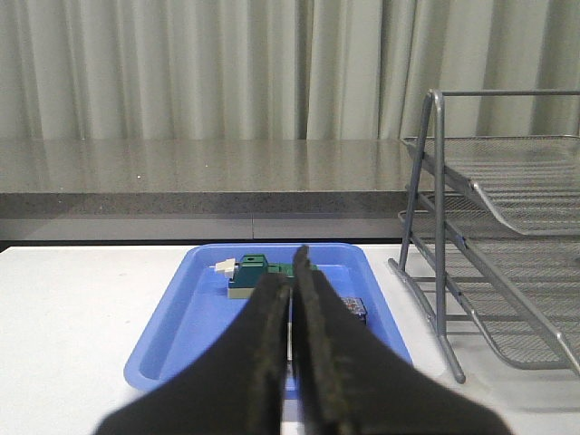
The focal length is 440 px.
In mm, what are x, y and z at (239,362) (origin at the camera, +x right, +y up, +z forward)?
(-8, -27, 73)

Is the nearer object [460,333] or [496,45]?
[460,333]

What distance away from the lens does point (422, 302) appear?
0.53m

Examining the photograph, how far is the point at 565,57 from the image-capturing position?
1281mm

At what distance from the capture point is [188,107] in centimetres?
132.8

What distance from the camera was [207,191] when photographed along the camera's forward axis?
29.43 inches

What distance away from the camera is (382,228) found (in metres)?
0.77

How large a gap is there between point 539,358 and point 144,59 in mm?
1200

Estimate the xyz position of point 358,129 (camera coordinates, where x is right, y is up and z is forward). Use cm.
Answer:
(20.3, 20.5, 133.4)

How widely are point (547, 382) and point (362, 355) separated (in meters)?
0.45

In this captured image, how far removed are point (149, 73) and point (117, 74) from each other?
110 millimetres

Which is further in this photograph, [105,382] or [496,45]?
[496,45]

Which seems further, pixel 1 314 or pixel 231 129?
pixel 231 129

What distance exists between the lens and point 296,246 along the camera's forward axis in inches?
26.86

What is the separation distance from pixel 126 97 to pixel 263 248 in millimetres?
889

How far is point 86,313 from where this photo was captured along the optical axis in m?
0.56

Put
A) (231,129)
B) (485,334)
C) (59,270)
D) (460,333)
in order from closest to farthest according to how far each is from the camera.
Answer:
(485,334), (460,333), (59,270), (231,129)

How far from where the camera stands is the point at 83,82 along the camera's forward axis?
1.30m

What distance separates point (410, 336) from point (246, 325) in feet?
1.51

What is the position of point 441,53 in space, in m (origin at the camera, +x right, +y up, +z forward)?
(0.443, 0.423, 1.312)

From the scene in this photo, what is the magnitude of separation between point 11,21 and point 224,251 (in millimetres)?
1068

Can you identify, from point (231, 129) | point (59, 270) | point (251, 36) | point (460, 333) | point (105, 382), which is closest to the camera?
point (105, 382)

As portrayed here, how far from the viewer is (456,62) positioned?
1303mm
